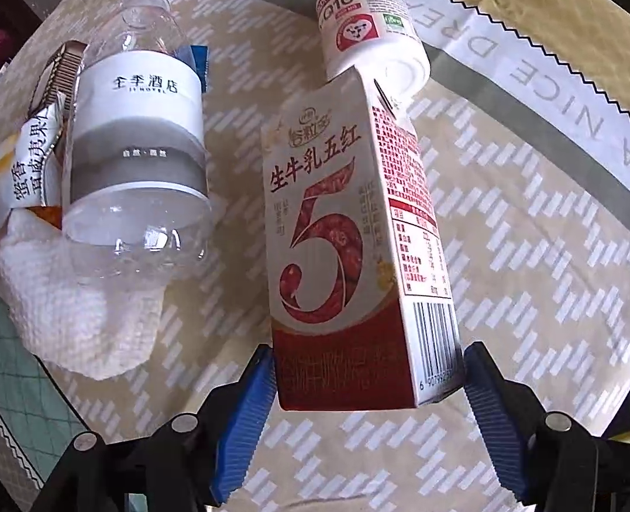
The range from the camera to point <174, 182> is 11.7 cm.
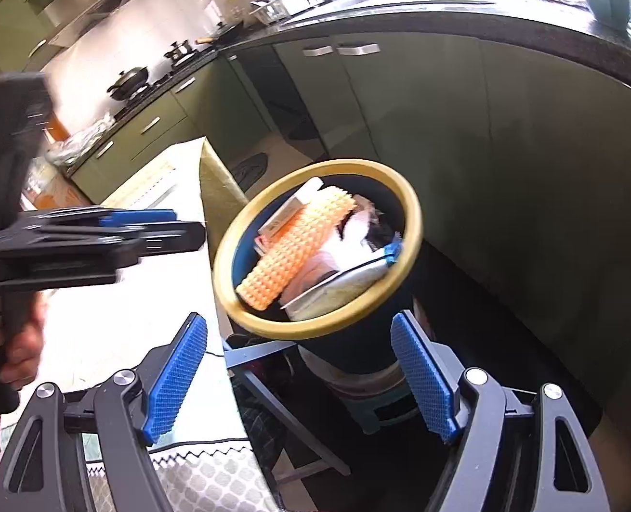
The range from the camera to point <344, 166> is 34.0 cm.
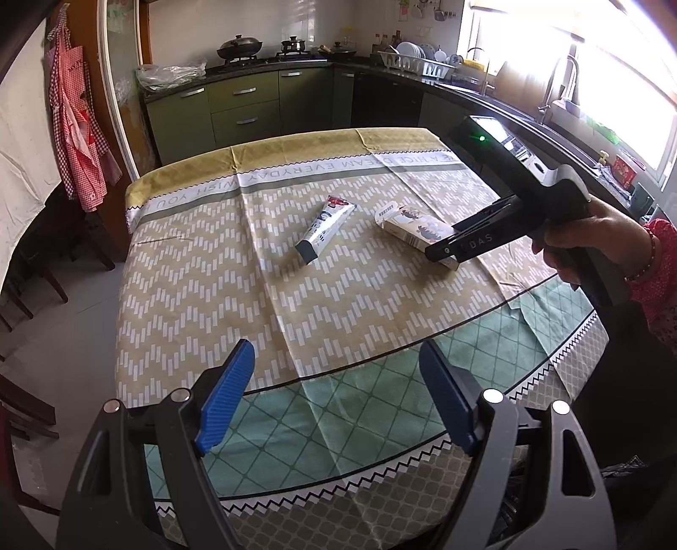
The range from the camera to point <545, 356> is 19.9 cm.
